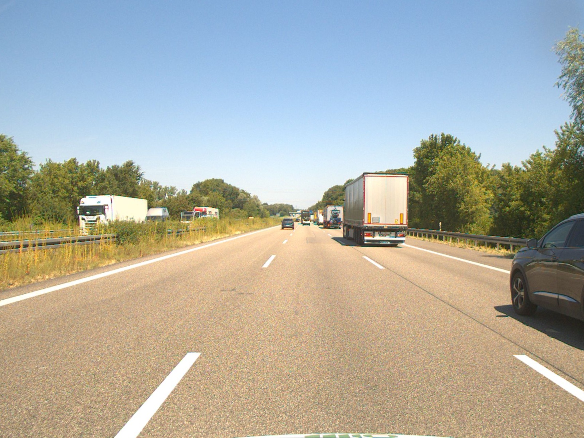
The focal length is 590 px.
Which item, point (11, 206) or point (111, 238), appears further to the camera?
point (11, 206)

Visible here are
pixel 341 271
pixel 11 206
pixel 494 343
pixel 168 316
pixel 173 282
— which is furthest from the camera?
pixel 11 206

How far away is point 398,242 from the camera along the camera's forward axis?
105ft

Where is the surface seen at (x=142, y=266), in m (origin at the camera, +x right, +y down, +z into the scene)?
(-4.50, 1.36, 18.04)

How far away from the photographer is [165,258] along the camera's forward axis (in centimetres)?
2171

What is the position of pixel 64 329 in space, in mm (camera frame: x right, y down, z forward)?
(-3053, 1412, 8093)

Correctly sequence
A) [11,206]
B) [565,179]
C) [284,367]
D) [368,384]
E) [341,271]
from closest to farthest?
[368,384] < [284,367] < [341,271] < [565,179] < [11,206]

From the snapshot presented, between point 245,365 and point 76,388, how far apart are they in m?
1.63

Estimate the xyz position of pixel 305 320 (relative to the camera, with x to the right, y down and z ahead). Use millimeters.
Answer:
(208, 1457, 8900)

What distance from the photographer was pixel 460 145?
58.2 m

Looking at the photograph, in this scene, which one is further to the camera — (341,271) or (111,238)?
(111,238)

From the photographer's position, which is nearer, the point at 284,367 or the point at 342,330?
the point at 284,367

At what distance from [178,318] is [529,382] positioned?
5.27m

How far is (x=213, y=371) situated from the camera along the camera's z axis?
590 centimetres

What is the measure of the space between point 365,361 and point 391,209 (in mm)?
26084

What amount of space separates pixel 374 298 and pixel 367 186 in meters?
20.6

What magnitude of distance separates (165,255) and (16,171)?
45797 millimetres

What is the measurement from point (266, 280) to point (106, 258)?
807 centimetres

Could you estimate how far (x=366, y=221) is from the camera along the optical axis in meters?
31.6

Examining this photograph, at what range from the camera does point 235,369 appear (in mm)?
6003

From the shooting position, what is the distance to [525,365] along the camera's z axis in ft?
20.2

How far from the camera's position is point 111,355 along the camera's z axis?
6.70m

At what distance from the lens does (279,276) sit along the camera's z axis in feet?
51.4
